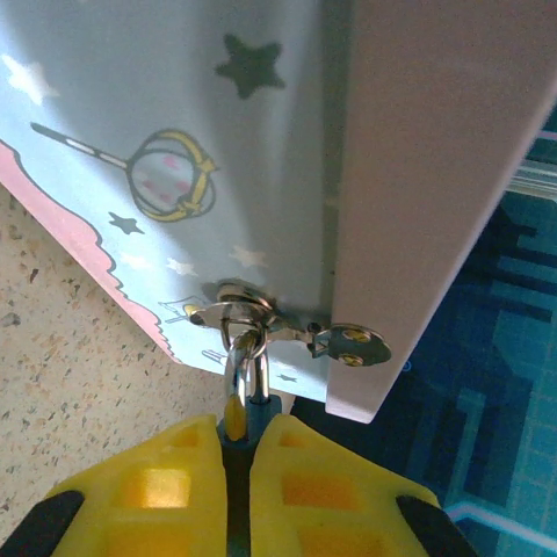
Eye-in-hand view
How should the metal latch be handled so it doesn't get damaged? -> Don't yank it; unlock it first
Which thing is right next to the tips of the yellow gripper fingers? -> The padlock
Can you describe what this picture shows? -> A yellow gripper is at a dark padlock with a shiny shackle, which hangs from a metal latch on a pastel panel decorated with stars, beside a plain pinkish edge.
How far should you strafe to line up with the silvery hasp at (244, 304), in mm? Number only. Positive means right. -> 1
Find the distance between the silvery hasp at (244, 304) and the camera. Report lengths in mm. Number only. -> 87
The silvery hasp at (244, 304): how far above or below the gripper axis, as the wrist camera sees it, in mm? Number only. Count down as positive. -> -29
